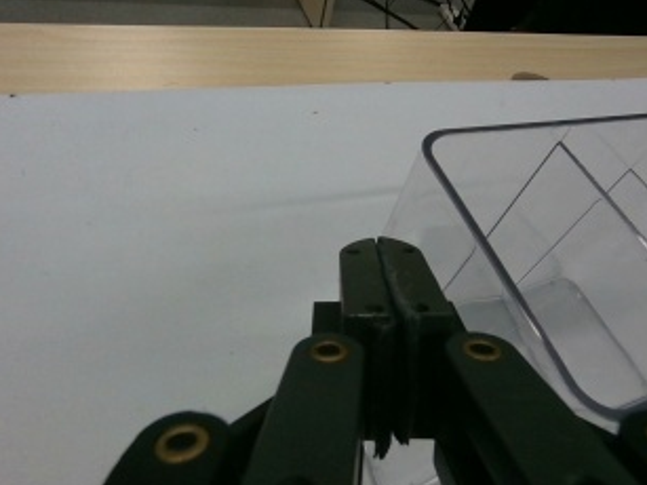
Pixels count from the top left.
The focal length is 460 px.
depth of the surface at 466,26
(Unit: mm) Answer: Approximately 1368 millimeters.
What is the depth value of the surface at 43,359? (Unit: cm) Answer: Depth: 15.0 centimeters.
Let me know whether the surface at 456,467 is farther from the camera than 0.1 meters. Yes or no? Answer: No.
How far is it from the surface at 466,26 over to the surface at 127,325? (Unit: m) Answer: Looks like 1.475 meters.
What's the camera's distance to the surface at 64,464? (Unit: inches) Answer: That's 5.2 inches.
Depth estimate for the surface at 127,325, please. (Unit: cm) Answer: I'd estimate 16.1 centimeters.
